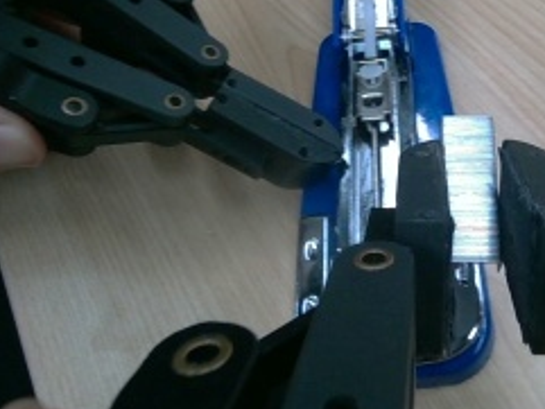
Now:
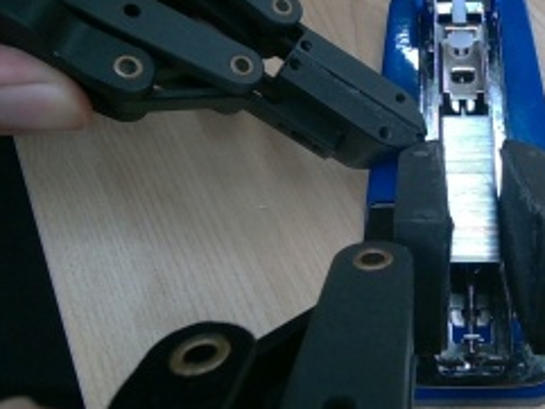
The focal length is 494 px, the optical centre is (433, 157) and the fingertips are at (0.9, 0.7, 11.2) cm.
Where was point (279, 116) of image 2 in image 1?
[212, 144]
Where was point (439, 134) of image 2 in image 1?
[352, 151]
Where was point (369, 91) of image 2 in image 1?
[290, 118]
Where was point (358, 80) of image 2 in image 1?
[279, 109]
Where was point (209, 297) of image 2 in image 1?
[161, 316]
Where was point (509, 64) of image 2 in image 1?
[420, 89]
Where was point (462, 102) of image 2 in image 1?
[374, 123]
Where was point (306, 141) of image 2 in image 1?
[238, 164]
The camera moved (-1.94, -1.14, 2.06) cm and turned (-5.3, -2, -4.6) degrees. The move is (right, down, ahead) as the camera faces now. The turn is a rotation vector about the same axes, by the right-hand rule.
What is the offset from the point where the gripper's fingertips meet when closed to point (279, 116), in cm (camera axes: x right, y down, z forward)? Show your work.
Same point in image 1: (212, 144)
Lens distortion: small
With the camera's turn undone = (212, 144) rotated by (5.3, 2, 4.6) degrees = (234, 82)
Disparity in x = 234 - 279 = -45 px
Pixels from centre = 234 - 433 = -199 px
Depth = (focal length * move right - pixels from centre * move ahead) / disparity = (494 * (-1.94) - (-199) * 2.06) / (-45) = (-958.36 - (-409.94)) / (-45) = -548.42 / (-45) = 12.2 cm
Right of the camera = (x - centre x) * depth / focal length = (279 - 433) * 12.2 / 494 = -3.8 cm
Down from the camera = (y - centre y) * depth / focal length = (116 - 157) * 12.2 / 494 = -1.0 cm
From the fingertips = (right, down, depth) - fingertips = (-3.8, -1.0, 12.2) - (0.9, 0.7, 11.2) = (-4.7, -1.7, 1.0) cm
Would the fingertips close on that exact spot? maybe
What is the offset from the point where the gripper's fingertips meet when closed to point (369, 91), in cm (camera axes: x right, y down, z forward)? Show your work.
Same point in image 1: (290, 118)
Lens distortion: small
With the camera's turn undone = (290, 118) rotated by (5.3, 2, 4.6) degrees = (312, 61)
Disparity in x = 312 - 369 = -57 px
Pixels from centre = 312 - 433 = -121 px
Depth = (focal length * move right - pixels from centre * move ahead) / disparity = (494 * (-1.94) - (-121) * 2.06) / (-57) = (-958.36 - (-249.26)) / (-57) = -709.1 / (-57) = 12.4 cm
Right of the camera = (x - centre x) * depth / focal length = (369 - 433) * 12.4 / 494 = -1.6 cm
Down from the camera = (y - centre y) * depth / focal length = (91 - 157) * 12.4 / 494 = -1.7 cm
From the fingertips = (right, down, depth) - fingertips = (-1.6, -1.7, 12.4) - (0.9, 0.7, 11.2) = (-2.5, -2.4, 1.2) cm
Would the fingertips close on that exact spot? no
